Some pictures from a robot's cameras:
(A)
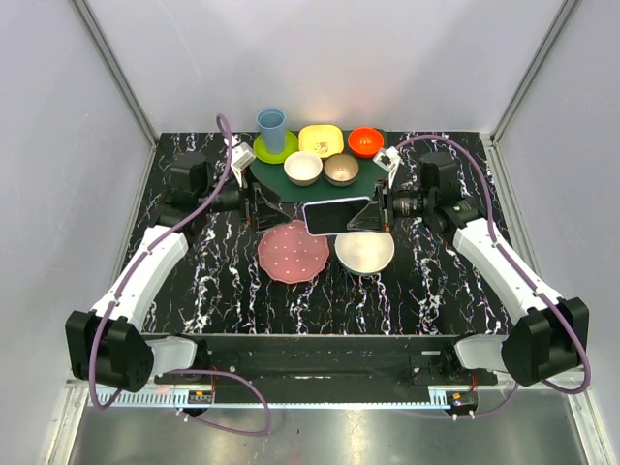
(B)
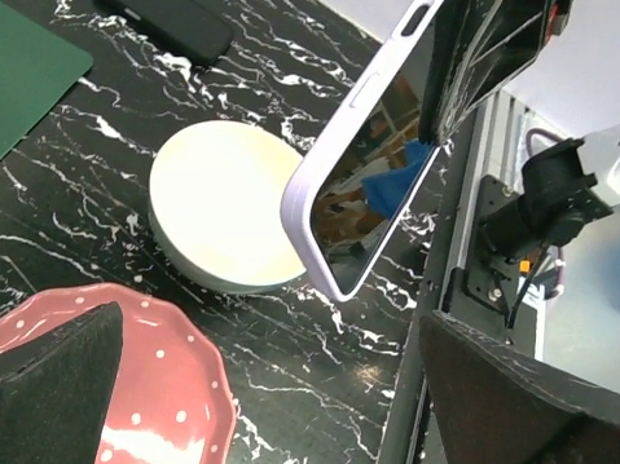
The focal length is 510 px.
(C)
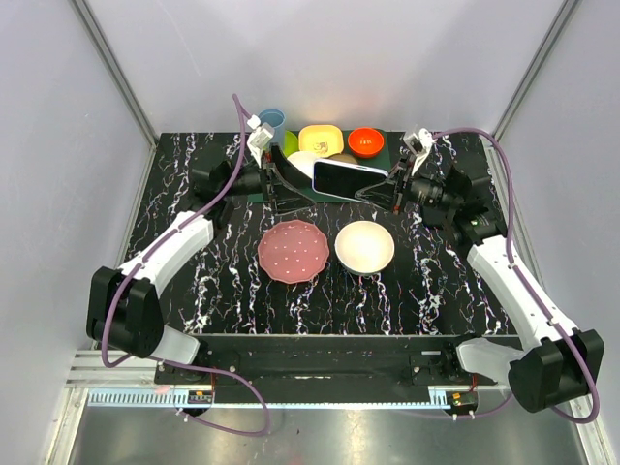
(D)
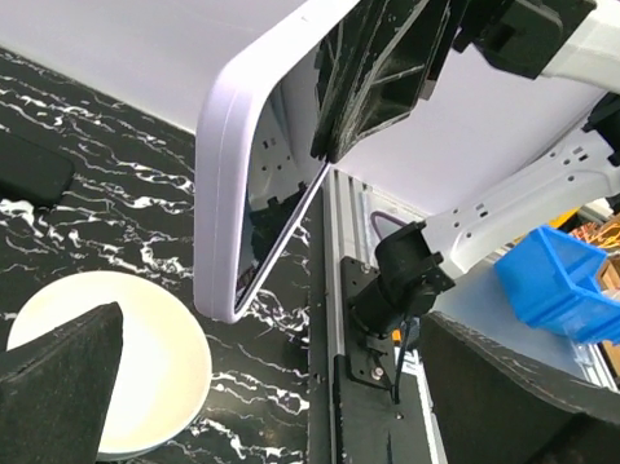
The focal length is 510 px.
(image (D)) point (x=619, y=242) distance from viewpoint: 339 cm
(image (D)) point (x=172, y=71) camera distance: 76 cm
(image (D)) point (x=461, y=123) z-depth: 84 cm
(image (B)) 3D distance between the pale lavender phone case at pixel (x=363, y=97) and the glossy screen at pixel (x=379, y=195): 5 cm
